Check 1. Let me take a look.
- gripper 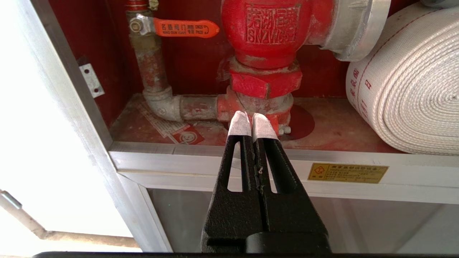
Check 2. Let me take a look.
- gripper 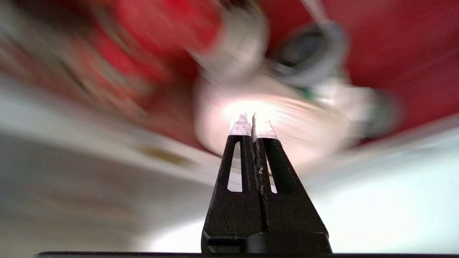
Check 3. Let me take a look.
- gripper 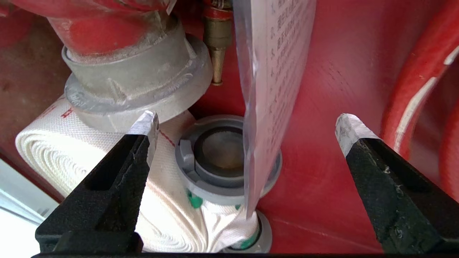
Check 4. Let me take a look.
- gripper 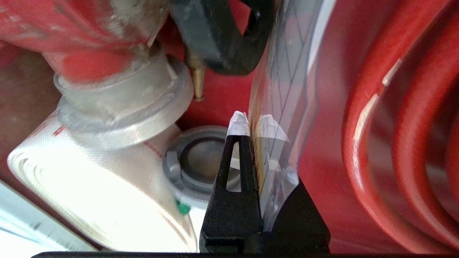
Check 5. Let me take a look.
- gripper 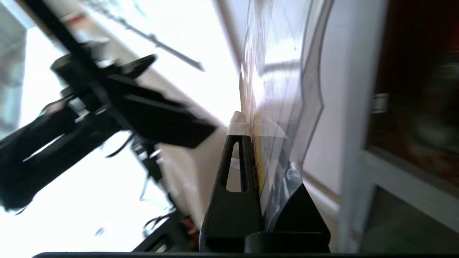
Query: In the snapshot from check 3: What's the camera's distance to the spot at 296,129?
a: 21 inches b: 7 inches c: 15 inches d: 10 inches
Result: d
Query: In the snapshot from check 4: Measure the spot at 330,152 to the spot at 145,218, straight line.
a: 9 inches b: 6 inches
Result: a
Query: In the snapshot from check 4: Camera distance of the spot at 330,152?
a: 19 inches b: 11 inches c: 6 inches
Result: b
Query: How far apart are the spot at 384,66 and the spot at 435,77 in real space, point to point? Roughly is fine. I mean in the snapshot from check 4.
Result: 1 inch
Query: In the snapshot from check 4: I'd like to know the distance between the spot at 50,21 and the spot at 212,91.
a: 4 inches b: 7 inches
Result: b
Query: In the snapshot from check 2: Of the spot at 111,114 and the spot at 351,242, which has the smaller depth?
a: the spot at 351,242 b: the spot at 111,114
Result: b
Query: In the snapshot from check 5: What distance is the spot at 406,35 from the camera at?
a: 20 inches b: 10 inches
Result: b
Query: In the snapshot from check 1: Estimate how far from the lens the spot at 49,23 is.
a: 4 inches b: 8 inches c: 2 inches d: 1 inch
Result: b
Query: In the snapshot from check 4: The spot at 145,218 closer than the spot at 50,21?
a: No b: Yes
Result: a
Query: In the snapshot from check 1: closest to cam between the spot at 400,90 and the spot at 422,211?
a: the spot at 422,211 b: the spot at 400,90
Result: b
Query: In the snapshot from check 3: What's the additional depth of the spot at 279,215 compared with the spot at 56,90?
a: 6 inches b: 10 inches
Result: a
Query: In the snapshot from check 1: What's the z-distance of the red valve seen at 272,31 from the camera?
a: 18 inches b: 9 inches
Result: b
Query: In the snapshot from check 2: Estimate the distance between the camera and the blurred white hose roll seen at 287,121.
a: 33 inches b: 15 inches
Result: b
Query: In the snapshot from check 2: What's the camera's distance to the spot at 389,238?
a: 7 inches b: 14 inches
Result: b
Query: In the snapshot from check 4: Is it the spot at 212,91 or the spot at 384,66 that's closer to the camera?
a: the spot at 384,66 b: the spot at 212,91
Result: a
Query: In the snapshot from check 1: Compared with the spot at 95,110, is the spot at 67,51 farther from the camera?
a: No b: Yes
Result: a
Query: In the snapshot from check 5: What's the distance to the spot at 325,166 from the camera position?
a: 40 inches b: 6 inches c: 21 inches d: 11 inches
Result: a
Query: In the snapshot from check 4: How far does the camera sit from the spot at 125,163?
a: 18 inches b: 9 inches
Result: b
